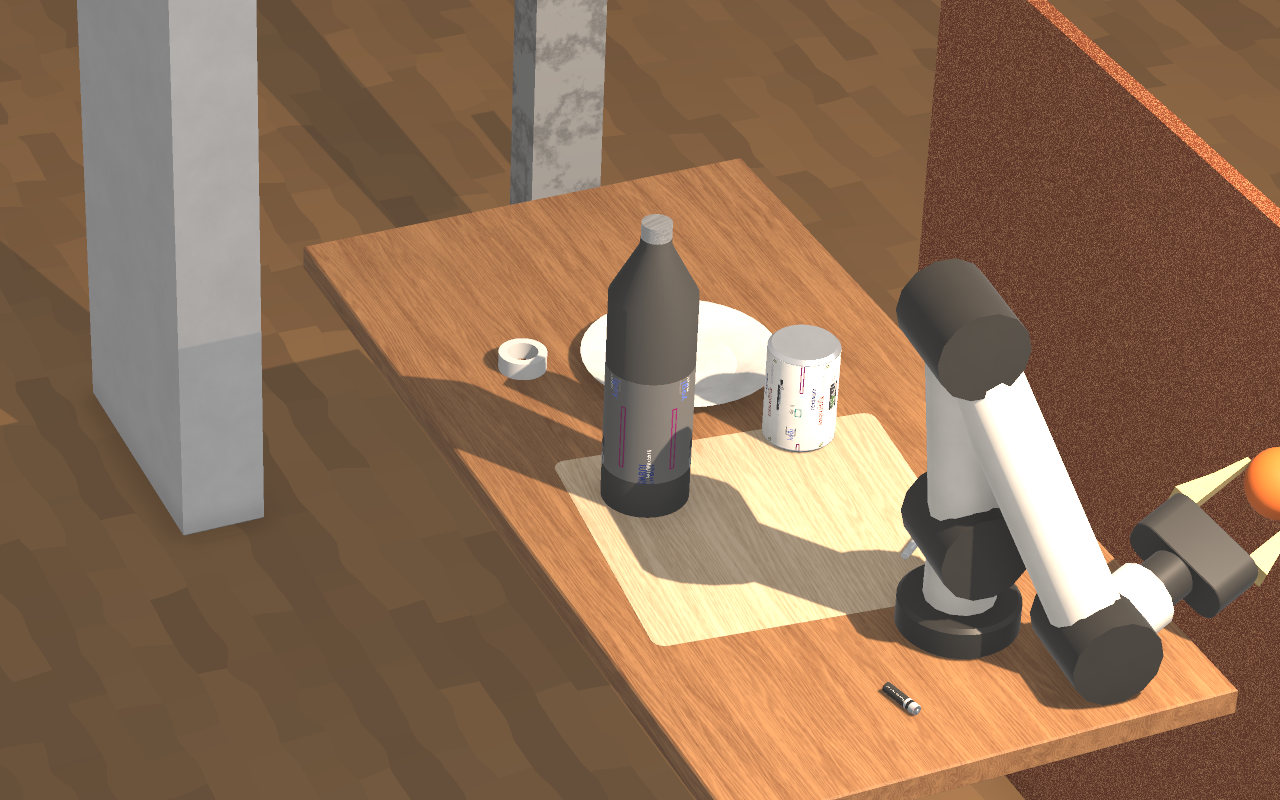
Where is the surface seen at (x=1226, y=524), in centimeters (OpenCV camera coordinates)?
(61.1, 13.0, 436.0)

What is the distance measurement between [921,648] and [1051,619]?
135mm

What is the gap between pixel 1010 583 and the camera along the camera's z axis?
3894 mm

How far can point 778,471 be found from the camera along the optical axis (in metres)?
4.169

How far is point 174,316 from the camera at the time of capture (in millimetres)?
5139

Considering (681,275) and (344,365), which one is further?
(344,365)

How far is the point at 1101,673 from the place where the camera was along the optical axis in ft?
12.602

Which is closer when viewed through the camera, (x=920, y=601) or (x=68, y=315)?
(x=920, y=601)

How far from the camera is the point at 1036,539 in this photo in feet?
12.510

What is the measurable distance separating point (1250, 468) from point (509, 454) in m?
0.736

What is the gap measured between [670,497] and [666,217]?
29.5 centimetres

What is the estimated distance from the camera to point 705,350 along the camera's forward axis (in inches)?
171.00

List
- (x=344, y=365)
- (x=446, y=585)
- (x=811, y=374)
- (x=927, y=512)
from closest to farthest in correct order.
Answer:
(x=927, y=512) → (x=811, y=374) → (x=446, y=585) → (x=344, y=365)

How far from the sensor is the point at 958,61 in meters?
4.699

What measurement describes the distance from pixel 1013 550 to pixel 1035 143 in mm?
820

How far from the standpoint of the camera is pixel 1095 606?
3.836 metres

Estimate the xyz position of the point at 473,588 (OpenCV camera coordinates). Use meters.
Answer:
(-0.209, 0.236, 5.244)
